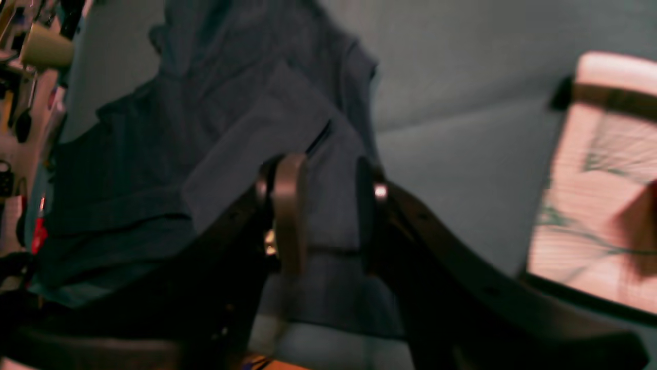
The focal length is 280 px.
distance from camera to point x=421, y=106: 17.8 cm
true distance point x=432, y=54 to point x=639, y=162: 11.7 cm
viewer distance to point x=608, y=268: 13.1 cm
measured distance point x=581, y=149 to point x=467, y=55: 7.8 cm
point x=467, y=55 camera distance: 16.6 cm
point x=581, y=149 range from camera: 13.9 cm
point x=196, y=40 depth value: 29.7 cm
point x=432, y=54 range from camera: 17.6 cm
